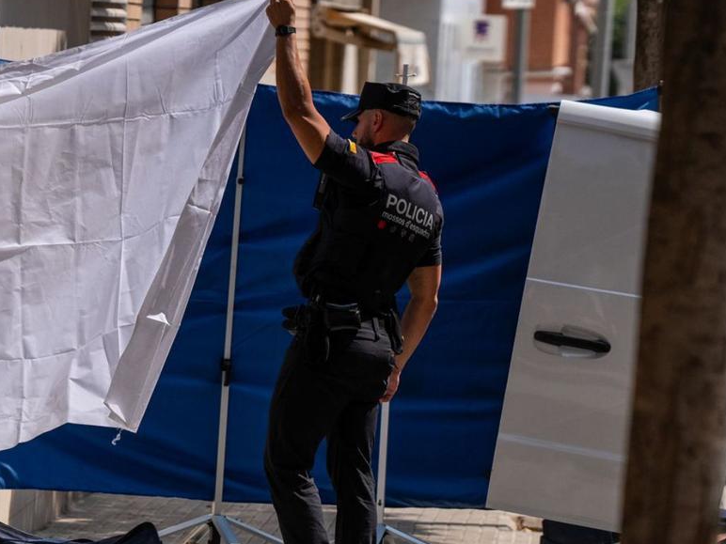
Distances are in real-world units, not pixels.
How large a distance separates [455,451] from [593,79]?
38.3m

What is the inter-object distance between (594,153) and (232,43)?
5.35 ft

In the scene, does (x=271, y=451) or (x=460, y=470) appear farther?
(x=460, y=470)

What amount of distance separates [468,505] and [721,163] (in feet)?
28.7

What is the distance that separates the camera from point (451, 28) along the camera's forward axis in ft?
226

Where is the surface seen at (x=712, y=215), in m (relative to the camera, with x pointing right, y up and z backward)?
(0.70, 0.11, -7.12)

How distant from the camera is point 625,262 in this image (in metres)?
14.8

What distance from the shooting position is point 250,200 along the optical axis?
1580cm

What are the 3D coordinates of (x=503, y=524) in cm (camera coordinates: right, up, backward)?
(77, -139, -1944)

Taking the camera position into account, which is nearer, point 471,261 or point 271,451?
point 271,451

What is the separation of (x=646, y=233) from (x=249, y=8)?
7099 millimetres

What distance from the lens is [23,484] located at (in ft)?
50.7

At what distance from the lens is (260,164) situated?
15758 mm

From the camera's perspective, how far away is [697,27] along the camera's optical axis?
23.2ft

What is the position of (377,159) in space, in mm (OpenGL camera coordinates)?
(54, 416, -13105)

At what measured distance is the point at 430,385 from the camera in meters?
15.8

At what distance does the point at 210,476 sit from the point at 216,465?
154mm

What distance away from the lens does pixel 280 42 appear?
12910mm

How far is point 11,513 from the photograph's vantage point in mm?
17025

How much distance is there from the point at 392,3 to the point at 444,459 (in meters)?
51.1

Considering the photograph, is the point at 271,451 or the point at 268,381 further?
the point at 268,381
